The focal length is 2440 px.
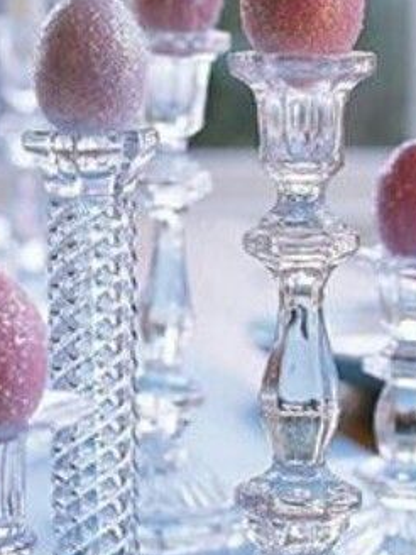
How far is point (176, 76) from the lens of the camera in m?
1.31

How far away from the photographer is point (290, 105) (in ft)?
3.32

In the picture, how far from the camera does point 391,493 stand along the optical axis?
126 cm

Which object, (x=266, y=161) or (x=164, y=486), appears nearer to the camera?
(x=266, y=161)

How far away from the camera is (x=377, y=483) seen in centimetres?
127

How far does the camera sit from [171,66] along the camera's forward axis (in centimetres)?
130

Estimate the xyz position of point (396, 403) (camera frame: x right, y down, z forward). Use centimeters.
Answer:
(10, 6, 125)

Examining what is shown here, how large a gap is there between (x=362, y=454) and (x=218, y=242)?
0.96 m

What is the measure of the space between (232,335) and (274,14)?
0.97 metres

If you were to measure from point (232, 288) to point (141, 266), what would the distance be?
0.09 m

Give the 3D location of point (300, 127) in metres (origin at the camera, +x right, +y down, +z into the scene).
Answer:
(0.04, -0.06, 1.01)

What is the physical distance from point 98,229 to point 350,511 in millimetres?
170

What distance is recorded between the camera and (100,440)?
1.10 m

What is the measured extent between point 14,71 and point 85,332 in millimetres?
625

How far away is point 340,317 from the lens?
72.5 inches

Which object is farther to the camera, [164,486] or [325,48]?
[164,486]

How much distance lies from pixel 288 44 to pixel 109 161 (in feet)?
0.36

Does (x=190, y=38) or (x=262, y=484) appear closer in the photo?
(x=262, y=484)

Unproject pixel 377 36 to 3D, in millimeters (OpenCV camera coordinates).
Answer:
(284, -403, 4077)

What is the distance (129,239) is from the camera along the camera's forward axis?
1.11 m

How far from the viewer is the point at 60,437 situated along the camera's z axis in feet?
3.65
